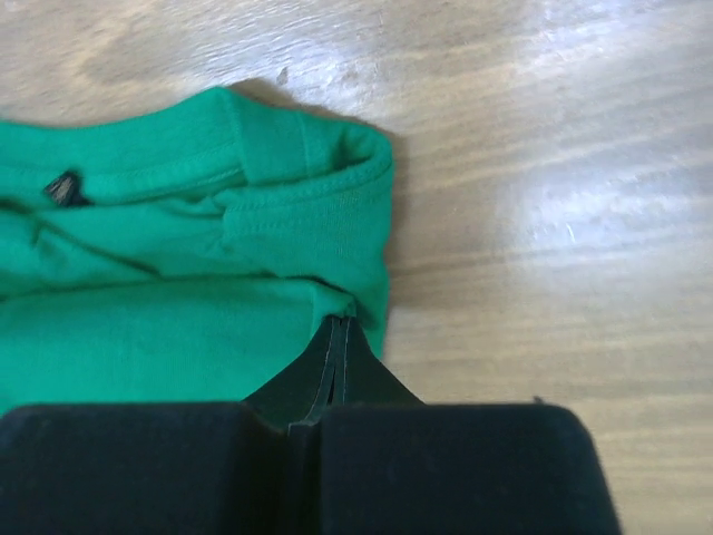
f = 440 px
Q: how far between the point at (237, 73) and the point at (33, 241)
[centimeters] Roughly is fine. Reply in plain English.
A: From the point at (237, 73) to the point at (33, 241) it is 10 cm.
Q: i need the depth for the point at (33, 241)
[centimeters] Roughly is fine. Reply in plain English.
A: Relative to the camera, the point at (33, 241) sits at a depth of 16 cm.
Q: Please identify which of the point at (257, 106) and the point at (427, 342) is nearest the camera. Reply in plain English.
A: Between the point at (427, 342) and the point at (257, 106), the nearer to the camera turns out to be the point at (257, 106).
Q: Depth to the point at (237, 73), please. [centimeters] Roughly is fine. Reply in plain English.
A: The point at (237, 73) appears at a camera distance of 13 cm.
Q: how far away is the point at (665, 17) from the camera in this shot
[centimeters] Roughly is fine. Reply in plain English.
A: Looking through the camera, the point at (665, 17) is about 11 cm away.
Q: Report the depth value at the point at (344, 142). [centimeters] Roughly is fine. Reply in plain English.
A: Along the camera's viewing axis, the point at (344, 142) is 13 cm out.
Q: Camera-to-point at (637, 73) range in centimeters? Roughly is fine. Reply in plain English.
A: In this image, the depth of the point at (637, 73) is roughly 11 cm.
Q: Report the point-to-point distance between the point at (665, 17) and the point at (257, 106). [centimeters] Roughly is fine. Reply in plain English.
A: A straight line from the point at (665, 17) to the point at (257, 106) would be 11 cm long.
